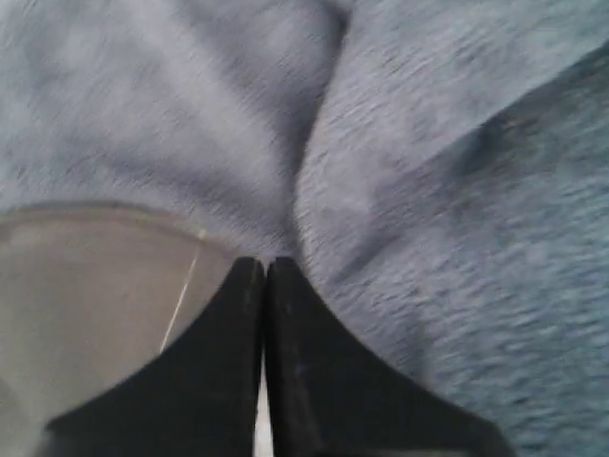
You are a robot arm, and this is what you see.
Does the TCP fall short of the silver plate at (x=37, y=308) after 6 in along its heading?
No.
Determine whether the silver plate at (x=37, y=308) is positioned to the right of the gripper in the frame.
No.
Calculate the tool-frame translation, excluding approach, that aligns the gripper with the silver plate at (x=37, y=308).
3.6 in to the left, then 2.3 in down.
